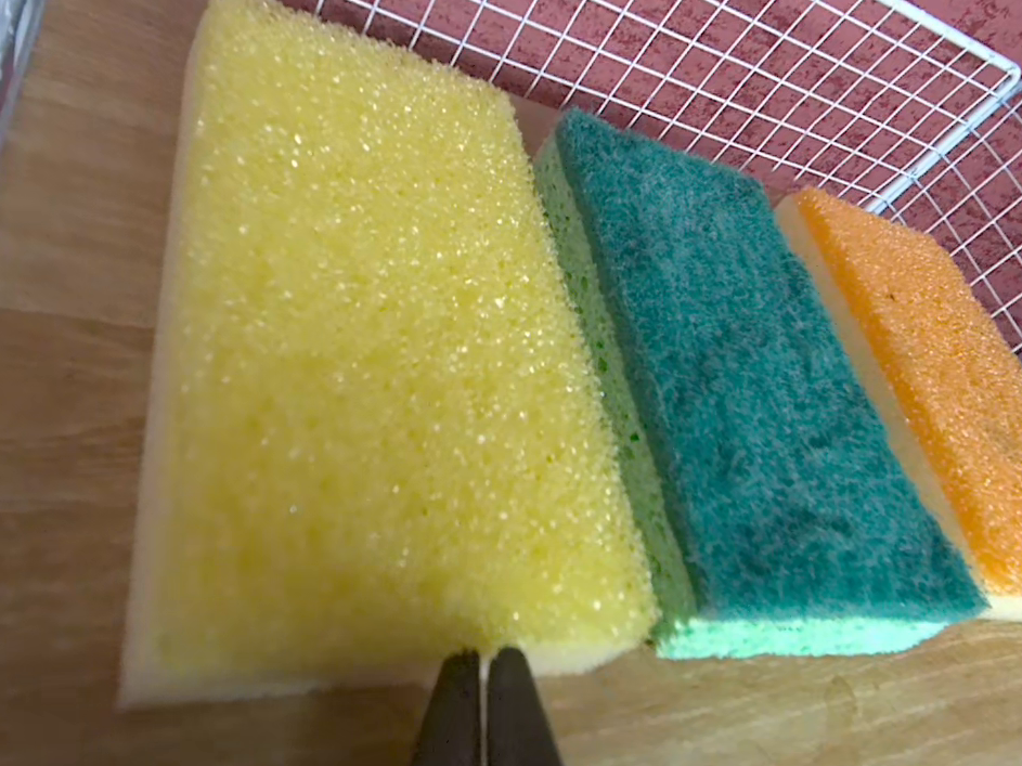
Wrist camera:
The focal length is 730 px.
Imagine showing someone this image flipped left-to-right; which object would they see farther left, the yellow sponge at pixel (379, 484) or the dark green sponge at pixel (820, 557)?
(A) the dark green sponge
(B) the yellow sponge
(A)
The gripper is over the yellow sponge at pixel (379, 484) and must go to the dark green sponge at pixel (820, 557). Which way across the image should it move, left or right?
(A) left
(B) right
(B)
